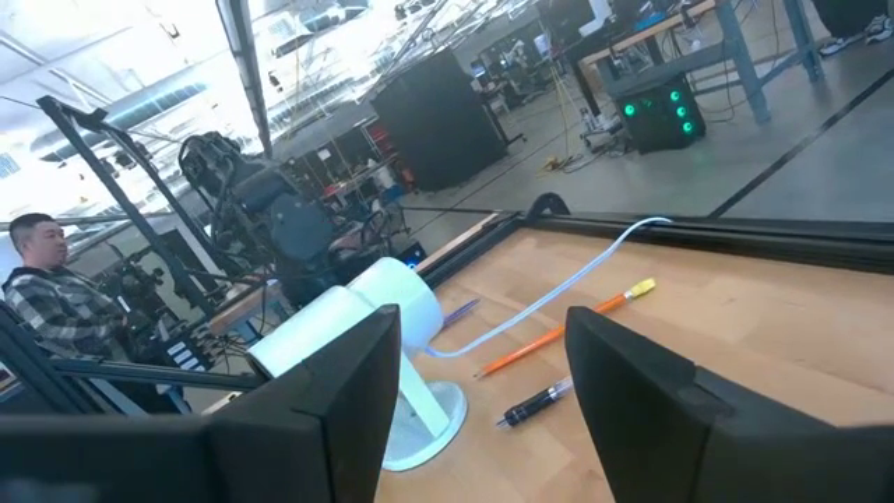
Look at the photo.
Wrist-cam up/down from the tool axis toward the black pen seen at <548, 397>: down
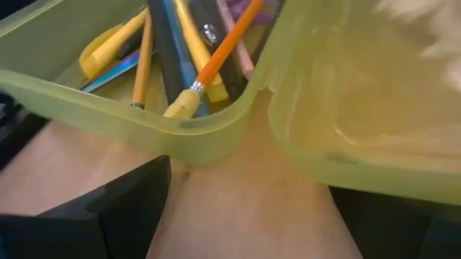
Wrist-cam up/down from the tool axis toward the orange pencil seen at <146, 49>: up
